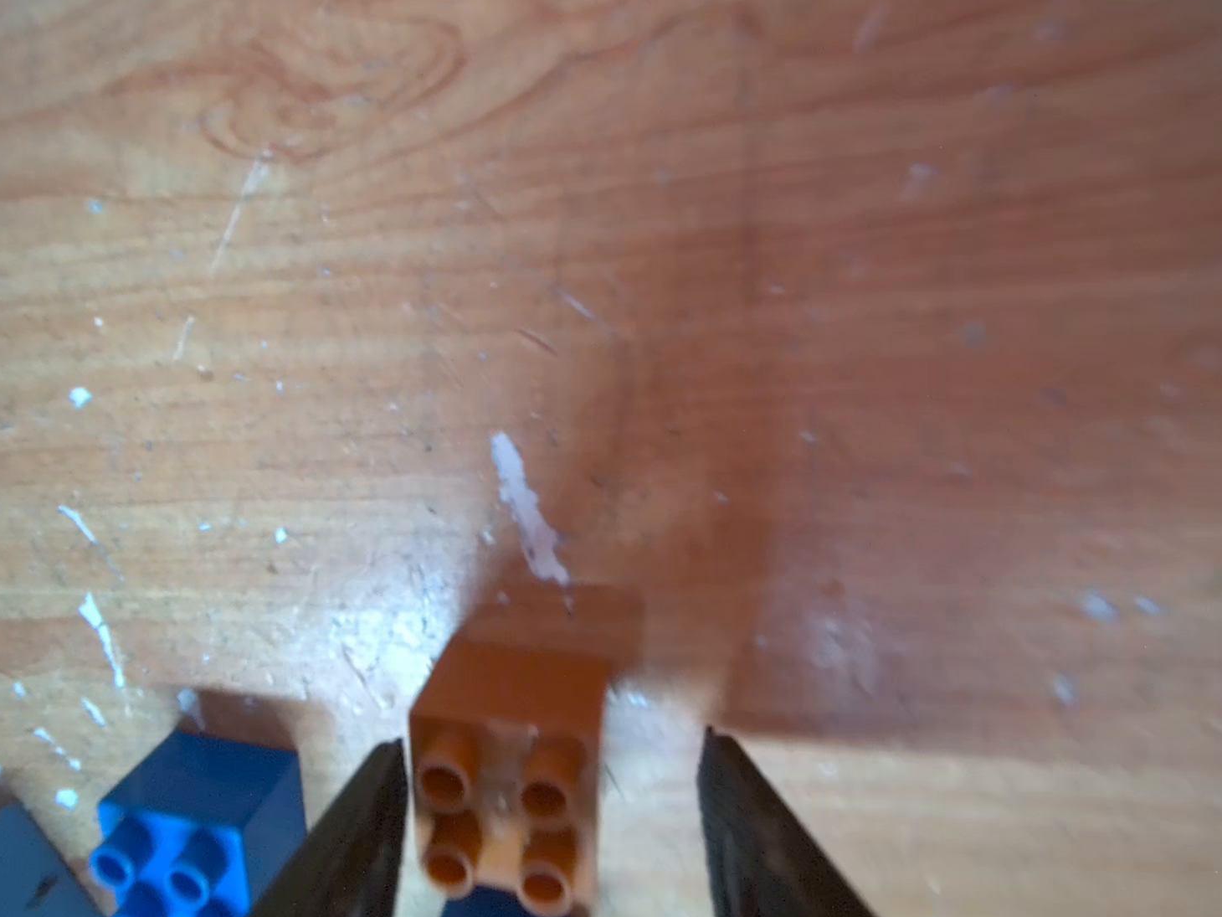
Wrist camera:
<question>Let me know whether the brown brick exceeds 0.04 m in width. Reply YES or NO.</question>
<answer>NO.</answer>
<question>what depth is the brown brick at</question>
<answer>0.090 m.</answer>
